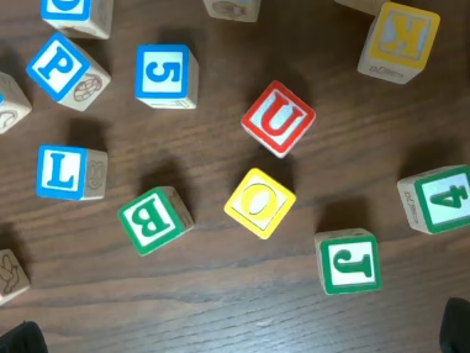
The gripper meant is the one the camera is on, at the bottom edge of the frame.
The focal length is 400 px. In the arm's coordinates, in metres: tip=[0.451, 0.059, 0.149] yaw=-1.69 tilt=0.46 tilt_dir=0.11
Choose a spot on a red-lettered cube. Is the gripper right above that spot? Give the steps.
Red-lettered cube: pixel (279, 117)
Where the gripper would land: (260, 260)
Offset right in the image ≈ 0.011 m
Offset up in the image ≈ 0.082 m
Image right, in the arm's axes = (cos(yaw), sin(yaw)) = (cos(-1.69), sin(-1.69)) = (-0.119, -0.993)
Image up, in the arm's axes = (-sin(yaw), cos(yaw)) = (0.993, -0.119)
Move = offset right × image right + offset up × image up = 0.011 × (-0.119, -0.993) + 0.082 × (0.993, -0.119) = (0.080, -0.021) m
New position = tip + move = (0.451, 0.059) + (0.080, -0.021) = (0.531, 0.038) m
Distance to move = √(0.080² + (-0.021)²) = 0.083 m
Lined up (within 0.02 m)? 0.083 ≥ 0.02, so no
